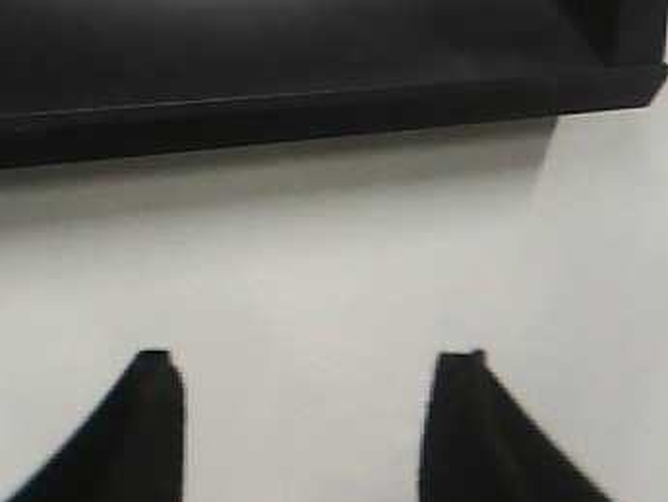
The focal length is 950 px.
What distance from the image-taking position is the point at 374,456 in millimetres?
566

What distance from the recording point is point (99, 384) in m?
0.477

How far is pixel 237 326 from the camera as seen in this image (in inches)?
19.80

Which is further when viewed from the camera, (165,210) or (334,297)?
(334,297)

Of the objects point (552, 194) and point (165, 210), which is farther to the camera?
point (552, 194)

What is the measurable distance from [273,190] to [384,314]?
102 millimetres

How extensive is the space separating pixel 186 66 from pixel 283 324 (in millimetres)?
176

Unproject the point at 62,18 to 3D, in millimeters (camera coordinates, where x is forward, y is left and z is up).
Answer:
(368, 107, 92)

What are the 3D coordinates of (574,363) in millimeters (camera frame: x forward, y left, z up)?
(610, -149, -69)

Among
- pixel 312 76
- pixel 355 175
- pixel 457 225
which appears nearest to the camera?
pixel 312 76

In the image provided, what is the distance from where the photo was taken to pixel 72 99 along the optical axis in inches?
14.16

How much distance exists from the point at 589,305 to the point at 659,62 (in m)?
0.169

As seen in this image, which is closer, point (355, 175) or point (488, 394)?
point (488, 394)

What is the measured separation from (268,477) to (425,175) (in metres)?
0.186

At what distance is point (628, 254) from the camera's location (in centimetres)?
60.6

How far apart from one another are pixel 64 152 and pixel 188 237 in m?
0.116

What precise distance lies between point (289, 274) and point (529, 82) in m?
0.159

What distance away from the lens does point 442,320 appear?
55.9 centimetres

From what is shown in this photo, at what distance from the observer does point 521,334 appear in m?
0.587

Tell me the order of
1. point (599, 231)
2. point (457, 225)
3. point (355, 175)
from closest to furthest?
1. point (355, 175)
2. point (457, 225)
3. point (599, 231)

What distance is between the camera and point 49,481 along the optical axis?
0.354 feet

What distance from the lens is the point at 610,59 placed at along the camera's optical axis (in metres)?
0.481

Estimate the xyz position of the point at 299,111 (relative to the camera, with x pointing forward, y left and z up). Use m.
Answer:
(0.407, 0.015, 0.060)
